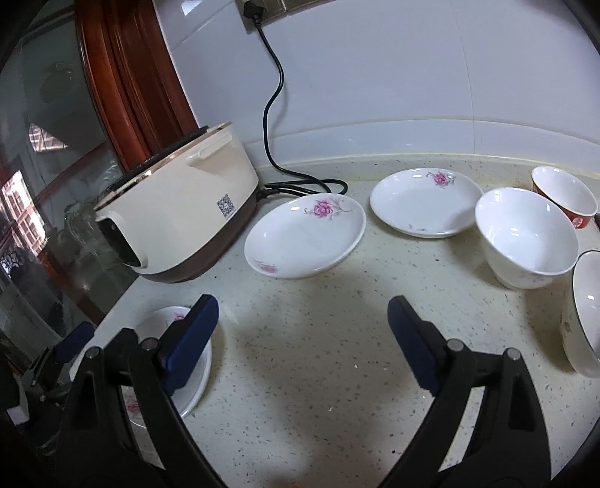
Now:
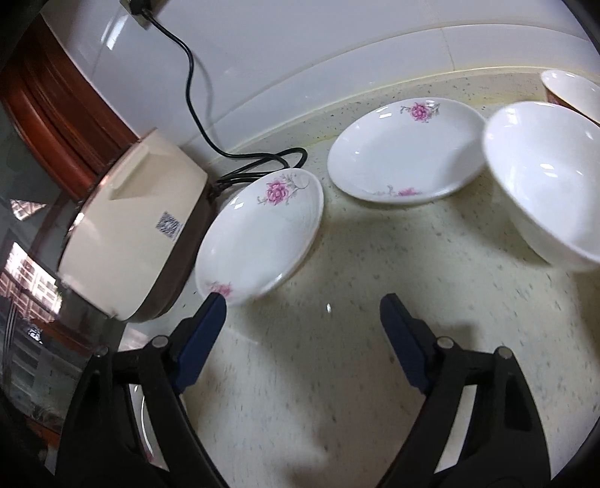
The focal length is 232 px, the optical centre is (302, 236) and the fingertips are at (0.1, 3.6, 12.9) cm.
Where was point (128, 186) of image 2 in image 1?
[206, 160]
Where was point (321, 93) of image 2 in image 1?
[373, 144]
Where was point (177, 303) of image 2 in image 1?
[207, 274]
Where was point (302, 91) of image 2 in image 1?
[358, 138]
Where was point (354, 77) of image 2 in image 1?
[401, 140]
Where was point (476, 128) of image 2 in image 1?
[475, 198]
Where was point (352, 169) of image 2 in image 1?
[388, 206]
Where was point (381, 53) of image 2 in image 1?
[426, 128]
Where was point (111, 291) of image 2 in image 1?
[155, 243]
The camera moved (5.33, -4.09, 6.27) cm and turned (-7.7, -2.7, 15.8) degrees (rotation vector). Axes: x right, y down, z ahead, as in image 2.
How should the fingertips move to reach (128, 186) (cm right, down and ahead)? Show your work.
In image 1: (206, 160)
Lens distortion: too large to triangulate
Depth ≈ 19.8 cm
Right of the camera ≈ -19.1 cm
Down from the camera ≈ -5.6 cm
From the fingertips = (right, down, depth) - fingertips = (-19.1, -5.6, 19.8) - (0.1, 3.6, 12.9) = (-19.2, -9.2, 6.9) cm
Would the fingertips close on that exact spot? no
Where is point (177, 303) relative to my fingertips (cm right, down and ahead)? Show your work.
In image 1: (207, 274)
Lens distortion: too large to triangulate
Depth ≈ 25.6 cm
Right of the camera ≈ -15.8 cm
Down from the camera ≈ 8.4 cm
From the fingertips = (right, down, depth) - fingertips = (-15.8, 8.4, 25.6) - (0.1, 3.6, 12.9) = (-15.9, 4.8, 12.7) cm
Would the fingertips close on that exact spot? no
